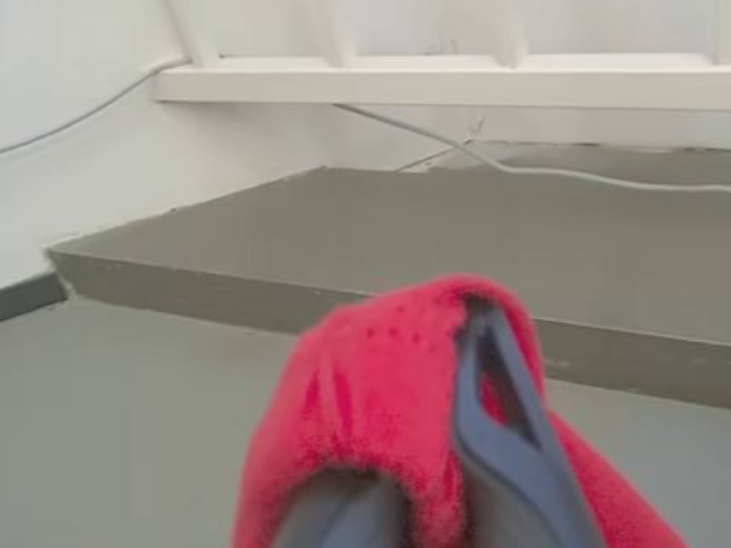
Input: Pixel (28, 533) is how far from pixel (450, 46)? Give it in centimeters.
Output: roughly 74.5 cm
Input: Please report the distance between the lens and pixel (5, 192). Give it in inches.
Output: Maybe 40.6 in.
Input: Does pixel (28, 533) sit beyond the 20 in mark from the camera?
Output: Yes
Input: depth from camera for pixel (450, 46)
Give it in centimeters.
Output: 108.6 cm or so.
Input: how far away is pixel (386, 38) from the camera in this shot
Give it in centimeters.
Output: Around 108.1 cm.
